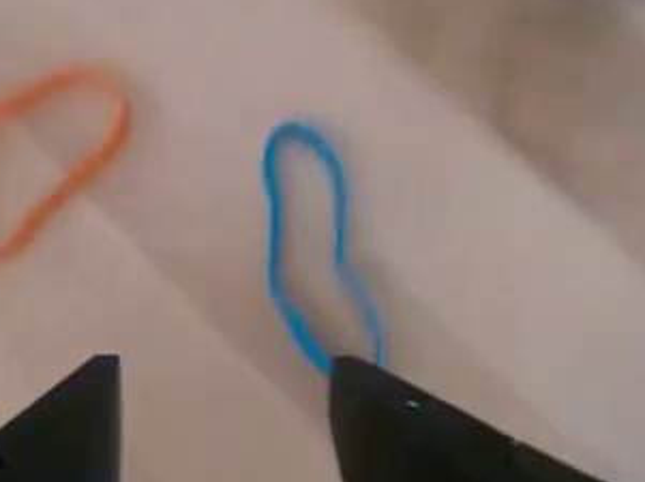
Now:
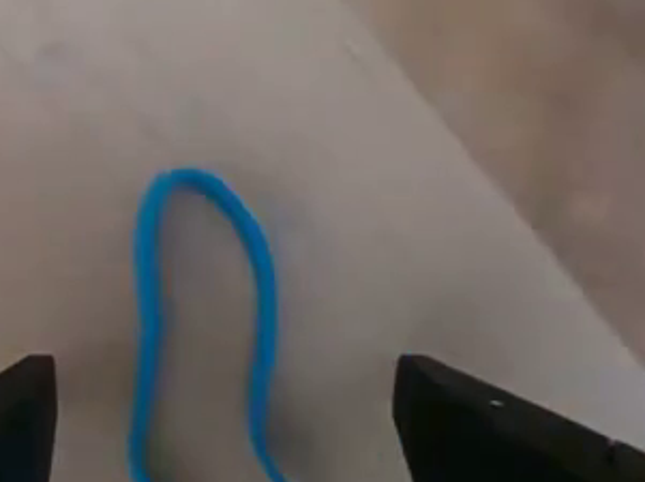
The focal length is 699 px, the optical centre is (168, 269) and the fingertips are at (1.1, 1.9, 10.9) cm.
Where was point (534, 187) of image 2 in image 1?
[496, 110]
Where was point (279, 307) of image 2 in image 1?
[347, 192]
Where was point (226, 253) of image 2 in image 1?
[313, 165]
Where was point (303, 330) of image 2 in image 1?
[363, 203]
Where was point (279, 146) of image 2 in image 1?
[338, 105]
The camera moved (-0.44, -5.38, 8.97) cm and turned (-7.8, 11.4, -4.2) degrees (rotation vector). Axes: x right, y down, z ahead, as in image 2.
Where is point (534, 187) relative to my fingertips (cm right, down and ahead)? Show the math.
Same point in image 1: (496, 110)
Lens distortion: small
Corrected for the turn = (496, 110) rotated by (7.8, -11.4, 4.2) degrees = (361, 40)
Shift in x = 361 − 534 = -173 px
Pixels from centre = 361 − 168 = 193 px
Depth = (focal length × move right − pixels from centre × move ahead) ÷ shift = (699 × (-0.44) − 193 × 8.97) ÷ (-173) = (-307.56 − 1731.21) ÷ (-173) = -2038.77 ÷ (-173) = 11.8 cm
Right of the camera = (x − centre x) × depth ÷ focal length = (534 − 168) × 11.8 ÷ 699 = 6.2 cm
Down from the camera = (y − centre y) × depth ÷ focal length = (187 − 269) × 11.8 ÷ 699 = -1.4 cm
Offset = (right, down, depth) − fingertips = (6.2, -1.4, 11.8) − (1.1, 1.9, 10.9) = (5.1, -3.3, 0.9) cm
If I closed now, would that point be between the fingertips? no
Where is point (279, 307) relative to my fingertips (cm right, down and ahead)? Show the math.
Same point in image 1: (347, 192)
Lens distortion: small
Corrected for the turn = (347, 192) rotated by (7.8, -11.4, 4.2) degrees = (215, 106)
Shift in y = 106 − 307 = -201 px
Pixels from centre = 106 − 269 = -163 px
Depth = (focal length × move down − pixels from centre × move ahead) ÷ shift = (699 × (-5.38) − (-163) × 8.97) ÷ (-201) = (-3760.62 − (-1462.11)) ÷ (-201) = -2298.51 ÷ (-201) = 11.4 cm
Right of the camera = (x − centre x) × depth ÷ focal length = (279 − 168) × 11.4 ÷ 699 = 1.8 cm
Down from the camera = (y − centre y) × depth ÷ focal length = (307 − 269) × 11.4 ÷ 699 = 0.6 cm
Offset = (right, down, depth) − fingertips = (1.8, 0.6, 11.4) − (1.1, 1.9, 10.9) = (0.7, -1.3, 0.5) cm
If I closed now, would that point be between the fingertips? maybe
